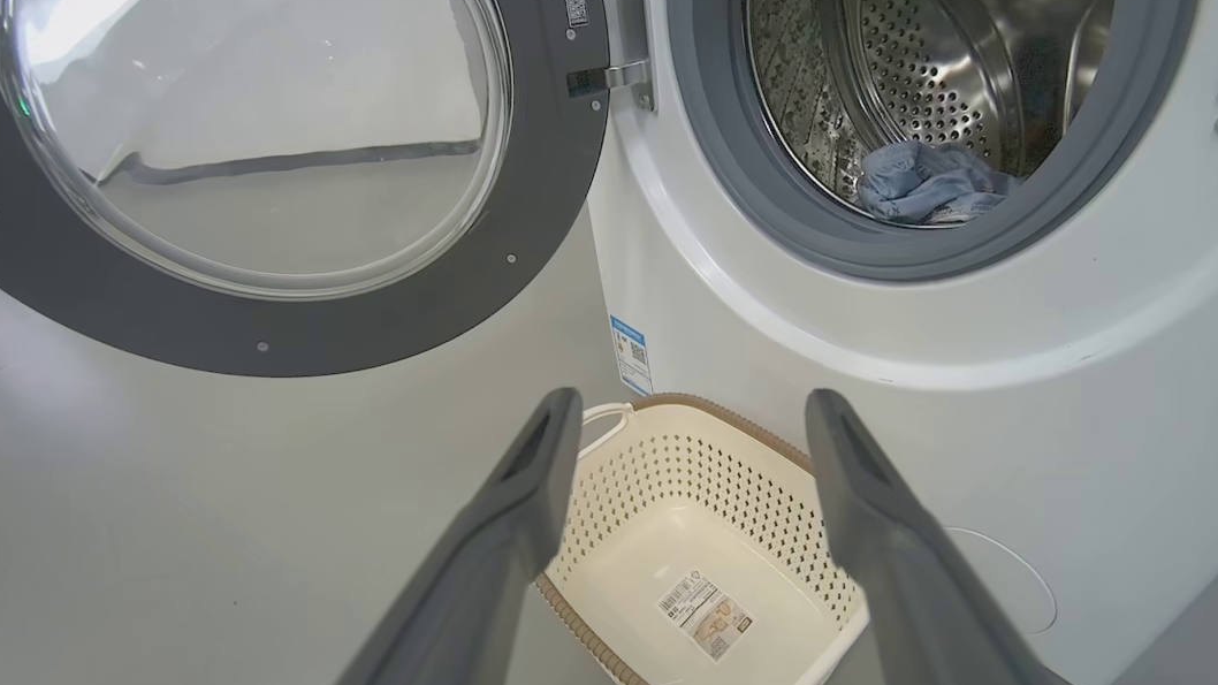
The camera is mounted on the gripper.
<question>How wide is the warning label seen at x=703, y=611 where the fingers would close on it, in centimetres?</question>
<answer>5 centimetres</answer>
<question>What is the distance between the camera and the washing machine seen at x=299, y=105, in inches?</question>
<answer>13 inches</answer>
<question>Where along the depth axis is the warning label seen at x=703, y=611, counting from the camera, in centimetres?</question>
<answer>49 centimetres</answer>
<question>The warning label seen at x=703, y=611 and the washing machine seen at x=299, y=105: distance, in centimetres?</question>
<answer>49 centimetres</answer>
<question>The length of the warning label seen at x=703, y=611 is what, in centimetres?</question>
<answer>7 centimetres</answer>
